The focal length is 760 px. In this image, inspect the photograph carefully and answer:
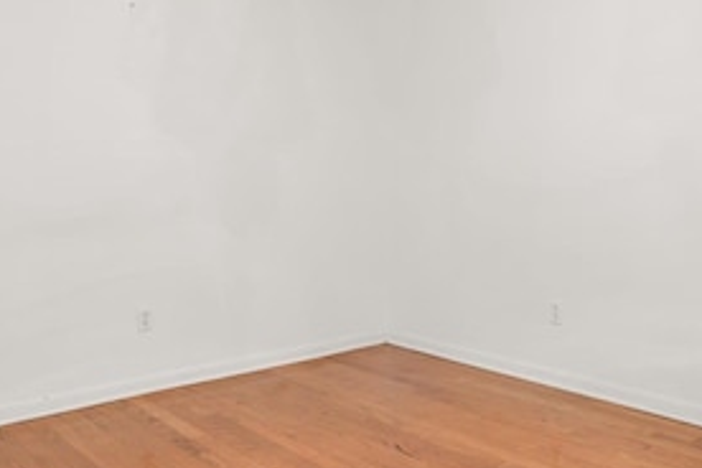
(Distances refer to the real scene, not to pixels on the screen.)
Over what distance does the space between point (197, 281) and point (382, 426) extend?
1415mm

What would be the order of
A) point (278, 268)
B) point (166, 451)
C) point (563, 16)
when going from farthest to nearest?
point (278, 268) > point (563, 16) > point (166, 451)

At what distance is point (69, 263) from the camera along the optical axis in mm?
3916

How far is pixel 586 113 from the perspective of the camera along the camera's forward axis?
391 centimetres

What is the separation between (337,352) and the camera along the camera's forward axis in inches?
196

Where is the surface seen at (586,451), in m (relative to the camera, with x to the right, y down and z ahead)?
(0.99, 0.90, 3.24)

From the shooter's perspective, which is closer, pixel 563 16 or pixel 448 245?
pixel 563 16

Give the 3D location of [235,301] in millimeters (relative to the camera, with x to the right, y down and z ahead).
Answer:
(-670, 380, 4543)

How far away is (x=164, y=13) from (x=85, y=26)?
1.47 ft

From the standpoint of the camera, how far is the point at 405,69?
5006 millimetres

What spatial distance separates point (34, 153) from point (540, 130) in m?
2.63

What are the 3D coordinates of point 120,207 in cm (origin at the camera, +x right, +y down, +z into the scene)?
(-121, -15, 407)

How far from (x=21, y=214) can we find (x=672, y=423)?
3237 millimetres

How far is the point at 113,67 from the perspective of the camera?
398 cm

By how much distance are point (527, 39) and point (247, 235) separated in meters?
1.98

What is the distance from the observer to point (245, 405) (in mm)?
3958

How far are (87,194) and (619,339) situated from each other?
2.80 meters

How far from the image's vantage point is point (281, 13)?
4.62 m

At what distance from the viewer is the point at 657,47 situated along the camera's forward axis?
3.56 m

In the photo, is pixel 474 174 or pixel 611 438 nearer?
pixel 611 438

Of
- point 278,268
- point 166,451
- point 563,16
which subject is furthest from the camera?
point 278,268

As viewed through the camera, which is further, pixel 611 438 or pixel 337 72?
pixel 337 72

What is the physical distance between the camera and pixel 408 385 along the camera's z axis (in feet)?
14.0
